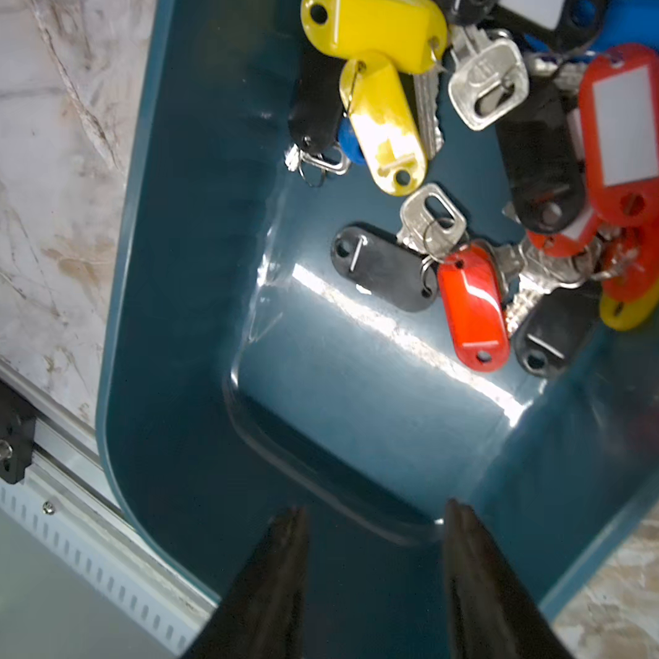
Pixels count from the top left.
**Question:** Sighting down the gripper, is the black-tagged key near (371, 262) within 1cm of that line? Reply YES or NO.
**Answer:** NO

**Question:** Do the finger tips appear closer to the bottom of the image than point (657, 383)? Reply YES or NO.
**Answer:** YES

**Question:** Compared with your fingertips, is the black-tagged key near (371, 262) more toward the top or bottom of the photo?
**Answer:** top

